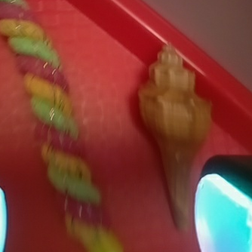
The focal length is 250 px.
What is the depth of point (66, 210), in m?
0.104
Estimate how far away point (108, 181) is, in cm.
12.2
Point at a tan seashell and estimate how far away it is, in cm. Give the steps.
Position in the image: (173, 119)
Endpoints: (156, 142), (210, 125)
Size in the image = sqrt((210 - 156)**2 + (142 - 125)**2) = 57 px
Real size ~ 2.5 cm
Depth = focal length * real size / size in the image = 250 * 2.5 / 57 = 11.0 cm
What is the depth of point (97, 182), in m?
0.121
